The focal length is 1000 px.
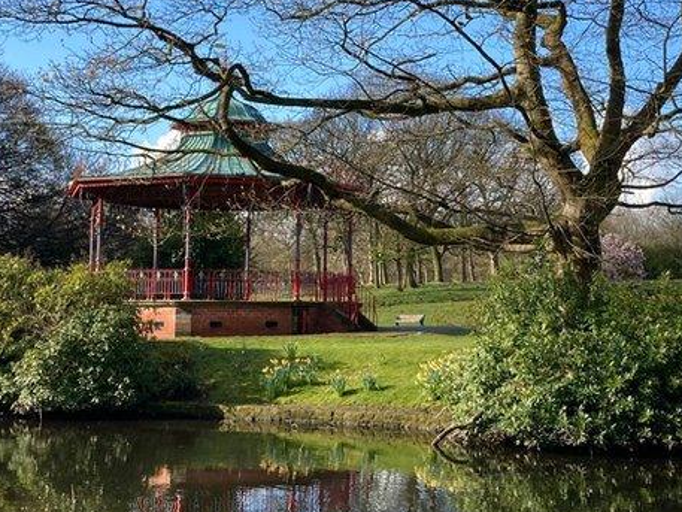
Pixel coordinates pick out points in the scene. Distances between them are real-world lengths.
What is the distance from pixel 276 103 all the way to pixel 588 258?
5.03 m

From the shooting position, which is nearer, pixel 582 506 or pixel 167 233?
pixel 582 506

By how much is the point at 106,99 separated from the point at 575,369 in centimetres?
711

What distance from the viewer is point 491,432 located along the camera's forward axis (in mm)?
14309

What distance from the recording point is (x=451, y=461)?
44.2 feet

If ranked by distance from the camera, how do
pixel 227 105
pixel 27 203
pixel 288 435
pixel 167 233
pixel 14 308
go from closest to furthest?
pixel 227 105, pixel 288 435, pixel 14 308, pixel 167 233, pixel 27 203

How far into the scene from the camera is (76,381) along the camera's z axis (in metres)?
18.1

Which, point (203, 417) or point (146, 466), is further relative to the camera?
point (203, 417)

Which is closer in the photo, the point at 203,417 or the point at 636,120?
the point at 636,120

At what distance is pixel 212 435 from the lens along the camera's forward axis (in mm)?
16306

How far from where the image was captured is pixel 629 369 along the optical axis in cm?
1316

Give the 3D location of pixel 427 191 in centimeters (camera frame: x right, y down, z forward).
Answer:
(123, -91, 1411)

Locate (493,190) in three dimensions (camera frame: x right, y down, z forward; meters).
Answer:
(2.34, -1.01, 15.18)

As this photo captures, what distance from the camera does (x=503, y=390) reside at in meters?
13.9

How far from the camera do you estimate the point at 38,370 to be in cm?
1803

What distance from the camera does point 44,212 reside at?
40.3 m

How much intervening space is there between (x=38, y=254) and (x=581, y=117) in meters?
29.8

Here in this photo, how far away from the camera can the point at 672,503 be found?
10.4 metres

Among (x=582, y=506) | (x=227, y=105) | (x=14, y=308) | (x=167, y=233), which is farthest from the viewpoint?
(x=167, y=233)

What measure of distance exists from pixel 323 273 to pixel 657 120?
1412 cm

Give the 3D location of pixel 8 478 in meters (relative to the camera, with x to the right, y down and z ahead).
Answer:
(-3.95, 2.65, 12.36)

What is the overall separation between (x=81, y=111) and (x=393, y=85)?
434cm

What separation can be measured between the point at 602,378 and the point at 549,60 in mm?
4428
